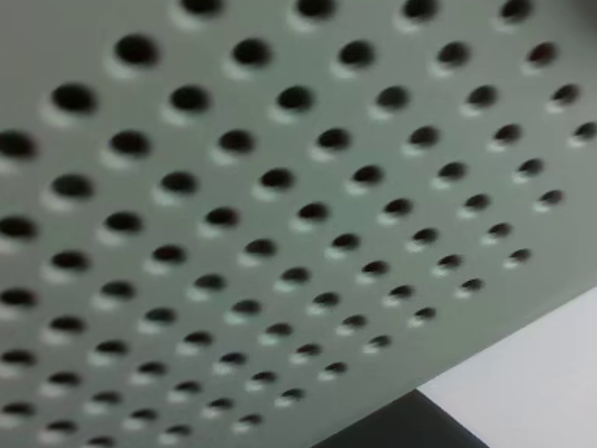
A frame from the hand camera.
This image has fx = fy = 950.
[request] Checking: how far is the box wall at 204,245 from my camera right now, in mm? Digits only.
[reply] 141
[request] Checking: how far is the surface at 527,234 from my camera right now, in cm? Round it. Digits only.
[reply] 16
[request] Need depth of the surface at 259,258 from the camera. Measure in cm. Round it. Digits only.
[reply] 15
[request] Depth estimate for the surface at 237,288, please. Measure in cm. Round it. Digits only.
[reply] 15
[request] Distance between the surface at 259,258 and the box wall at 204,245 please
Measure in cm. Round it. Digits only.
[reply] 1
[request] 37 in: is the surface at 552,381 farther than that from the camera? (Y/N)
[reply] N.
